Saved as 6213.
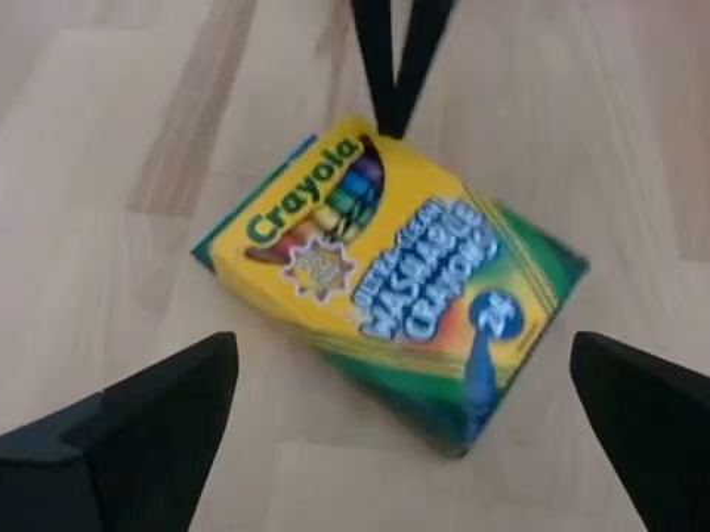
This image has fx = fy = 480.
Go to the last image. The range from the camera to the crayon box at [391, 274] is 0.146 metres.
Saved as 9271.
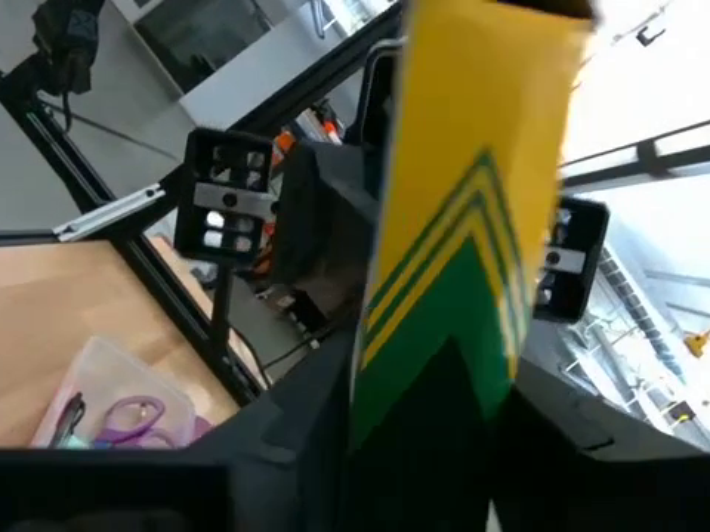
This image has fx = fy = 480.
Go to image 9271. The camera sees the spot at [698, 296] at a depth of 3.628 metres.
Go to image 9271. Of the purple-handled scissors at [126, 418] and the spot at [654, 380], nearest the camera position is the purple-handled scissors at [126, 418].
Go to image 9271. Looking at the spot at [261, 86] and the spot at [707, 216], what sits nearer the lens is the spot at [707, 216].
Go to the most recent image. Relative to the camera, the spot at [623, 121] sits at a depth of 3.087 metres.
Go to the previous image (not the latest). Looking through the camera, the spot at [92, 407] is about 0.069 metres away.
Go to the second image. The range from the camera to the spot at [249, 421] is 0.065 metres.
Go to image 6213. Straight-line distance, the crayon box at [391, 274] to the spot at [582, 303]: 0.071 metres.
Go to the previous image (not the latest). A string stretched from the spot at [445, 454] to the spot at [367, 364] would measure 0.037 metres.
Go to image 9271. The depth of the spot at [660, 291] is 3.973 metres.
